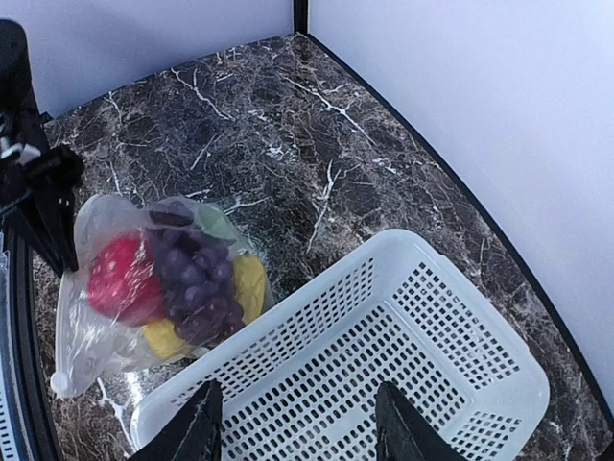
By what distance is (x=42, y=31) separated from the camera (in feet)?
1.564

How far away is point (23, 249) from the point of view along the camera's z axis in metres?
0.437

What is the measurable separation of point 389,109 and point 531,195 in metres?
0.318

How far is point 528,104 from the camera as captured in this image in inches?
13.51

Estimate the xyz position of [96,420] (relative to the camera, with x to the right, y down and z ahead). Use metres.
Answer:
(-0.256, 0.239, 0.315)

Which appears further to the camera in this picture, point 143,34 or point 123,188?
point 143,34

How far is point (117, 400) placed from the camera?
332mm

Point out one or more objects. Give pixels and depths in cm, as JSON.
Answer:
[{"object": "red pepper", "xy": [120, 279], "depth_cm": 24.7}]

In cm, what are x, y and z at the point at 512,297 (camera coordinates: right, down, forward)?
(31.1, 9.5, 40.0)

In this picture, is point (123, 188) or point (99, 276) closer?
point (99, 276)

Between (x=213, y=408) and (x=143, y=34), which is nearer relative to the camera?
(x=213, y=408)

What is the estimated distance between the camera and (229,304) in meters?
0.302

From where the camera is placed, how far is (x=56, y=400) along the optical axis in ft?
1.054

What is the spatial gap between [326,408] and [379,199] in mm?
304

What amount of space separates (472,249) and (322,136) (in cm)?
30.7

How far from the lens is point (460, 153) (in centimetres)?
50.0

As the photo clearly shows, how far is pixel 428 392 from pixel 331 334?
139 millimetres

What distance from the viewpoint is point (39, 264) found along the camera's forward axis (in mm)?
424
